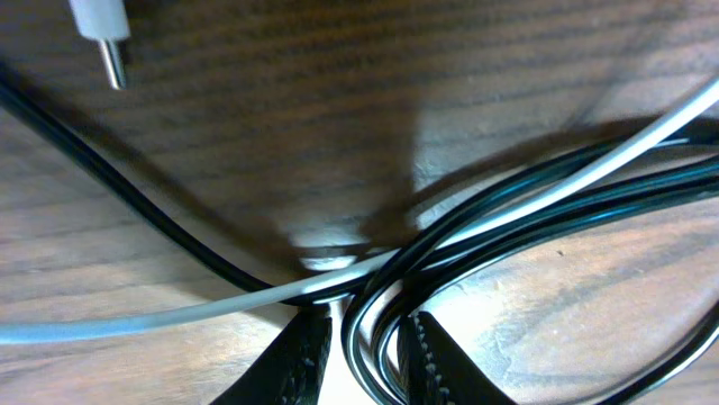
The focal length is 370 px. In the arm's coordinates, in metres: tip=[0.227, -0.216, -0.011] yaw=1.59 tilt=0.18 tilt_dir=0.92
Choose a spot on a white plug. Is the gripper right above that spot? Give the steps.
White plug: at (99, 35)
Spot straight below the gripper: (358, 332)
Gap right in the picture ~ -0.037 m
Gap up in the picture ~ 0.072 m
Picture right, in the arm's axes = (cos(yaw), sin(yaw)) = (cos(1.59), sin(1.59)) = (-0.019, 1.000)
Picture up, in the arm's axes = (-sin(yaw), cos(yaw)) = (-1.000, -0.019)
Move = gap right * picture right + gap up * picture up = -0.037 * (-0.019, 1.000) + 0.072 * (-1.000, -0.019) = (-0.071, -0.038) m
New position = tip + move = (0.227, -0.216) + (-0.071, -0.038) = (0.156, -0.254) m
Distance to move = sqrt((-0.071)**2 + (-0.038)**2) = 0.081 m
Lined up (within 0.02 m)? 0.081 >= 0.02, so no
